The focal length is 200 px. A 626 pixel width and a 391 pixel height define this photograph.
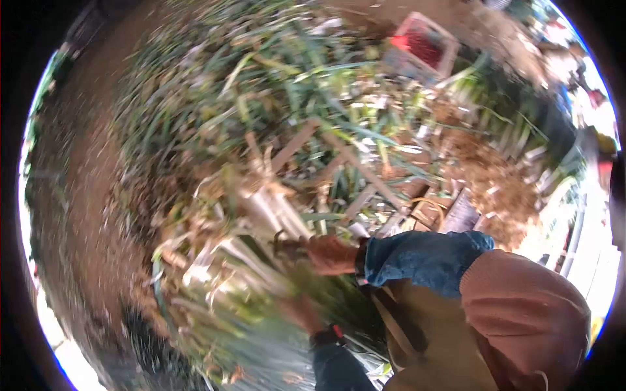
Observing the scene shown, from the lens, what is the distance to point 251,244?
0.581 meters

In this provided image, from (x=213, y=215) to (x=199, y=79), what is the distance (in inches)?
31.36

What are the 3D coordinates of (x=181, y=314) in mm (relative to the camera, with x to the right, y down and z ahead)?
(-511, 418, 516)

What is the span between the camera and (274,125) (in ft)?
3.034

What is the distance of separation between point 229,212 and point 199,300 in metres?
0.329

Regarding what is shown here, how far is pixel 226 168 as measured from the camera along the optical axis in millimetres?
617

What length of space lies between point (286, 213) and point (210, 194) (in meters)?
0.249

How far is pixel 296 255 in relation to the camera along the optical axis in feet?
1.556

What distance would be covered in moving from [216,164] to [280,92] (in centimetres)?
46.8

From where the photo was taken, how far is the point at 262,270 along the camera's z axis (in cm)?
55.4

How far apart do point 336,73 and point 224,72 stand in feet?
1.951

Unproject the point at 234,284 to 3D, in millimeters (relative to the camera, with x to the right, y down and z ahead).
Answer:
(-271, 264, 551)

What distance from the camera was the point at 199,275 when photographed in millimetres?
505

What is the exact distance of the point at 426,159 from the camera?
108.0cm

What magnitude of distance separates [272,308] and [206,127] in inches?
33.09

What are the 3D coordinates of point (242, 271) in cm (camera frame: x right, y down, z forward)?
(-23.9, 21.8, 55.6)

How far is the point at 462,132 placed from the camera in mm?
938

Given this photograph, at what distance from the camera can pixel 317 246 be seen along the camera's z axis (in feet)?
1.555
